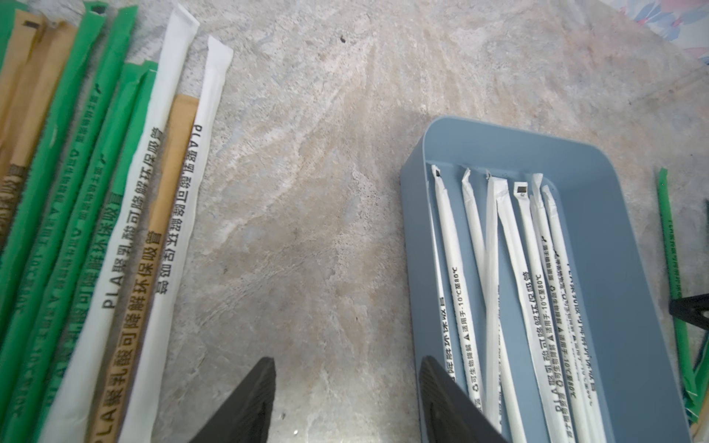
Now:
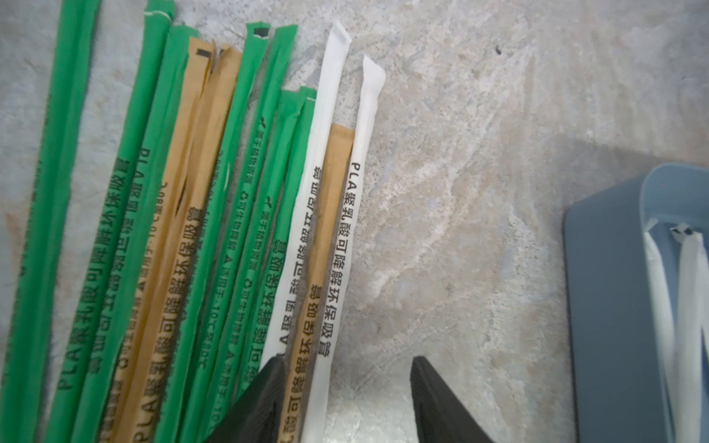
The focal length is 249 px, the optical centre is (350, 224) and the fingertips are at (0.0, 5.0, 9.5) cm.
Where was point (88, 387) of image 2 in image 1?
out of view
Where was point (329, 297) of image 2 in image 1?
[168, 241]
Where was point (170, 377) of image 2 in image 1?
out of view
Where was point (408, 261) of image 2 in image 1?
[256, 210]
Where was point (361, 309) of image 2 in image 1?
[207, 253]
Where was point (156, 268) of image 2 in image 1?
out of view
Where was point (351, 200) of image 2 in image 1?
[192, 156]
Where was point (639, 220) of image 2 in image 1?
[423, 156]
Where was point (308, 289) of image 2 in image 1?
[145, 236]
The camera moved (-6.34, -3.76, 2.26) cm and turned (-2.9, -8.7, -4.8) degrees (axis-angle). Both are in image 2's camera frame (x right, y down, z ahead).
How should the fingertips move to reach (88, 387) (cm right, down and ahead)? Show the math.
In image 1: out of view, so can't triangulate
Depth by eye ≈ 9.7 cm
Right of the camera ≈ -10.3 cm
Down from the camera ≈ 6.0 cm
From the fingertips = (right, down, depth) − fingertips = (-10.3, 6.0, 9.7) − (0.0, 5.0, 9.5) = (-10.3, 1.0, 0.2) cm
Between the fingers? no
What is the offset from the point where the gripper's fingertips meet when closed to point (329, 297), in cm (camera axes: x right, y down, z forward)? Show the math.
In image 1: (168, 241)
Lens distortion: small
With the camera's turn undone = (168, 241) rotated by (2.9, 8.7, 4.8) degrees = (220, 215)
Shift in x = 220 − 329 = -109 px
Pixels from centre = 220 − 350 = -130 px
Depth = (focal length × move right − pixels from centre × move ahead) ÷ shift = (249 × (-6.34) − (-130) × 2.26) ÷ (-109) = (-1578.66 − (-293.8)) ÷ (-109) = -1284.86 ÷ (-109) = 11.8 cm
Right of the camera ≈ -1.0 cm
Down from the camera ≈ 3.2 cm
From the fingertips = (right, down, depth) − fingertips = (-1.0, 3.2, 11.8) − (0.0, 5.0, 9.5) = (-1.0, -1.8, 2.3) cm
Between the fingers? no
